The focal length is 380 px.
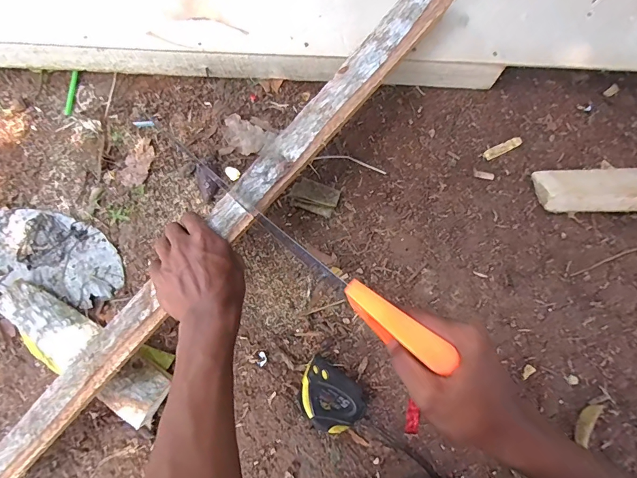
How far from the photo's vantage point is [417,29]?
44.5 cm

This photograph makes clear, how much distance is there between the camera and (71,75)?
1.809 ft

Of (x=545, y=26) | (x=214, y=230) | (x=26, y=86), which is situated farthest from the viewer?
(x=26, y=86)

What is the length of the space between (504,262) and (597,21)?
1.072 feet

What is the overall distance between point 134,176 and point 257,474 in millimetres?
410

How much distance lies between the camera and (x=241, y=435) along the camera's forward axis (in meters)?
0.463

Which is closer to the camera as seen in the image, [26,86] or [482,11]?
[482,11]

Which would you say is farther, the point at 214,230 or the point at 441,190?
the point at 441,190

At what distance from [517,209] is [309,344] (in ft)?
1.056

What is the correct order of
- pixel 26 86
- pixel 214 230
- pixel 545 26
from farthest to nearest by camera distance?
1. pixel 26 86
2. pixel 545 26
3. pixel 214 230

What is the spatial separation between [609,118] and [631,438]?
413 millimetres

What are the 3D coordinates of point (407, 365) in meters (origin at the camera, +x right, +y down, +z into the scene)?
(0.068, 0.096, 0.291)

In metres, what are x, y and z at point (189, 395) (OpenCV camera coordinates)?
(-0.102, 0.124, 0.304)

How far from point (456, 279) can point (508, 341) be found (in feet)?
0.325

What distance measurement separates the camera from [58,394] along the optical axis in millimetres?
411

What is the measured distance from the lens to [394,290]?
19.06 inches

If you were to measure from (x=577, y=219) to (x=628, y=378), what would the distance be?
0.205m

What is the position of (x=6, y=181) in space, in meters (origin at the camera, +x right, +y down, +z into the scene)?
(-0.424, -0.078, 0.519)

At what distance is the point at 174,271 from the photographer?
1.285ft

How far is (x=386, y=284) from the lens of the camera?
1.596ft

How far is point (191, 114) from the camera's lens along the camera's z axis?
0.537m

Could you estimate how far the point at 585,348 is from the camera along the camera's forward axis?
1.572 feet

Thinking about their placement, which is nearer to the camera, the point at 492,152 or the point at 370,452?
the point at 370,452
